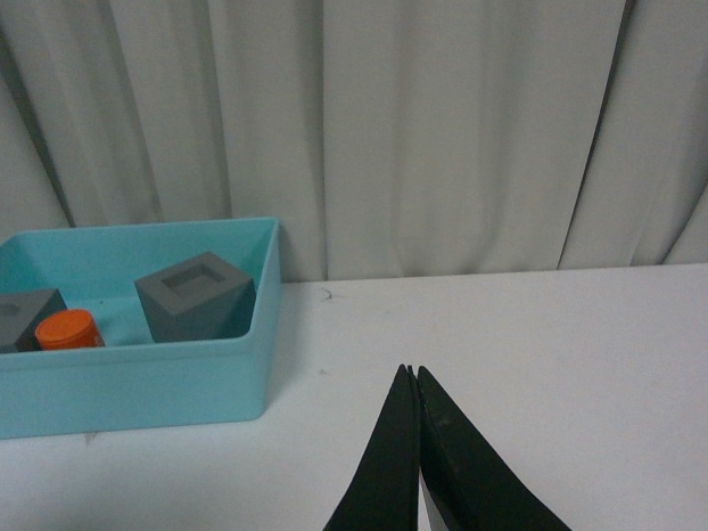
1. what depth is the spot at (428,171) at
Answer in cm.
About 54.0 cm
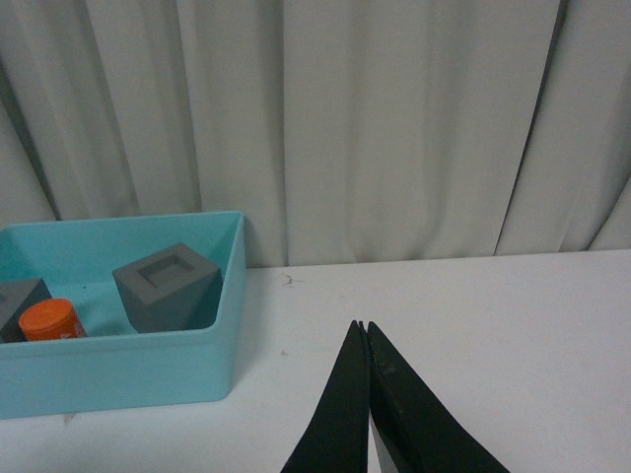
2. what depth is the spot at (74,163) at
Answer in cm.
About 48.0 cm
